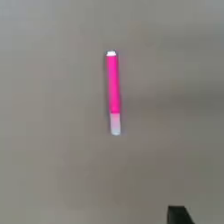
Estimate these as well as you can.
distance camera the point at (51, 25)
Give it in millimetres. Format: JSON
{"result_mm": 521}
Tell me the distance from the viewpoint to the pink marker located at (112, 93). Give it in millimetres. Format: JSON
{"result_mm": 547}
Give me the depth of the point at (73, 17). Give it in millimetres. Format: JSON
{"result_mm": 520}
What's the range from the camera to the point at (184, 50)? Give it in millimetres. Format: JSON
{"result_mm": 544}
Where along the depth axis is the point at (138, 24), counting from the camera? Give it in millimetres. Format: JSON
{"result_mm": 529}
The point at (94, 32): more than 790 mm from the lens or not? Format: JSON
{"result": false}
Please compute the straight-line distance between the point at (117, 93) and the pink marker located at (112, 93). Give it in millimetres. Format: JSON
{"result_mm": 7}
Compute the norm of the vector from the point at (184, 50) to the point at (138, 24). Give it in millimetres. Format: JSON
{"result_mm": 82}
